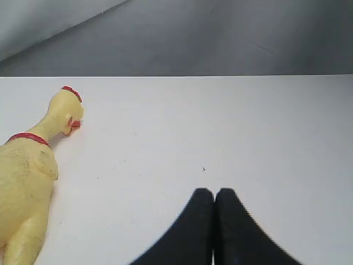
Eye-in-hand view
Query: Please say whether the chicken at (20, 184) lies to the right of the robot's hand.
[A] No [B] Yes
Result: [A]
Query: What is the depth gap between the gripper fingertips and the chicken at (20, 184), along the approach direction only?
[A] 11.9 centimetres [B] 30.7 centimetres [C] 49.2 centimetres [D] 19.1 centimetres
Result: [D]
